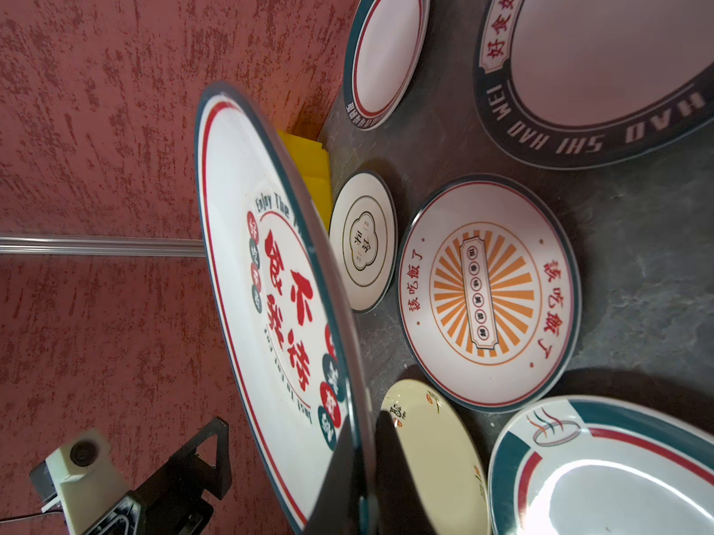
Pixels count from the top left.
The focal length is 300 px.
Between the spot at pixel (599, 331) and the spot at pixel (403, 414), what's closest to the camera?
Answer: the spot at pixel (599, 331)
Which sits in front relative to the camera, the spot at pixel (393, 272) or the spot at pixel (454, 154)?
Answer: the spot at pixel (454, 154)
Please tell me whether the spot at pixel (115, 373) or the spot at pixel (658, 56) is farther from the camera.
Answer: the spot at pixel (115, 373)
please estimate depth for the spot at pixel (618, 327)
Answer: 18cm
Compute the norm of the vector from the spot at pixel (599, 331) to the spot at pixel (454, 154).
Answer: 18cm
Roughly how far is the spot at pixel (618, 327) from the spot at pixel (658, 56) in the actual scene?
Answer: 14cm
